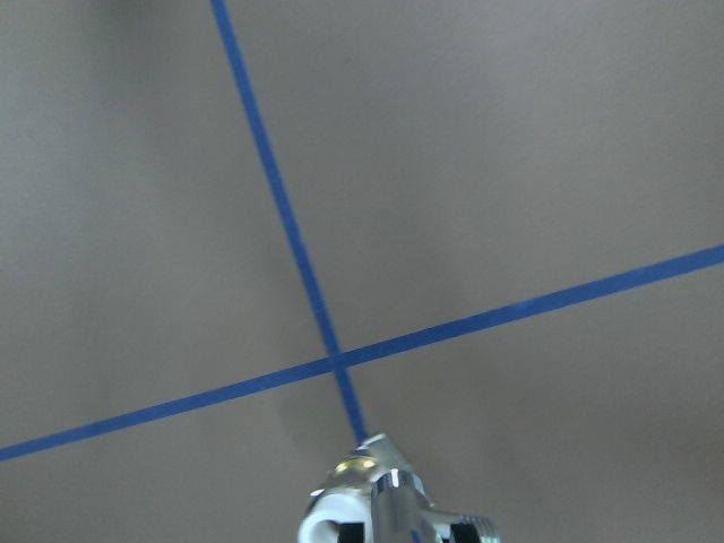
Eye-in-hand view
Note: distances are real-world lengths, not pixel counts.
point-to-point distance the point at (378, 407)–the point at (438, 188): 0.147 metres
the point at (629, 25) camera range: 0.296 metres
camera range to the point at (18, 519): 0.423 metres
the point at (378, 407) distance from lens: 0.342 metres
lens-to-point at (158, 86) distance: 0.376 metres
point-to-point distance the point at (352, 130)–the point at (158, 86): 0.150 metres
